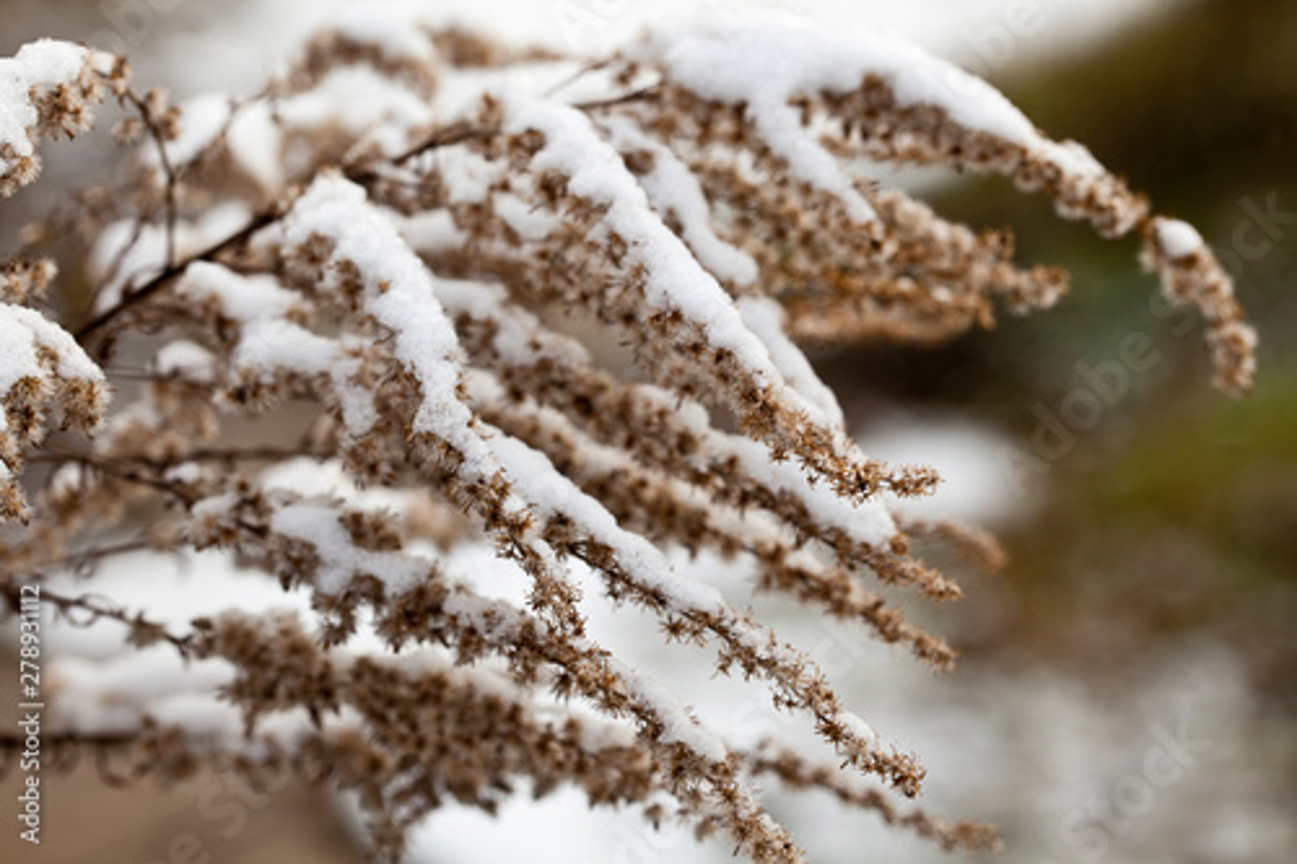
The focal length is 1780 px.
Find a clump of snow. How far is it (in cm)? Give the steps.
Pixel: (395, 304)
Edges: (320, 177), (491, 473)
Span in the image = √((491 - 320)² + (473 - 177)²) = 342 px
Actual span ≈ 5.0 cm
Distance = focal length × actual span / span in the image = 1780 × 5.0 / 342 = 26.0 cm
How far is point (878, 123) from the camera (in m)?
0.291
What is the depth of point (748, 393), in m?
0.248
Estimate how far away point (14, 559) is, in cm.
33.1
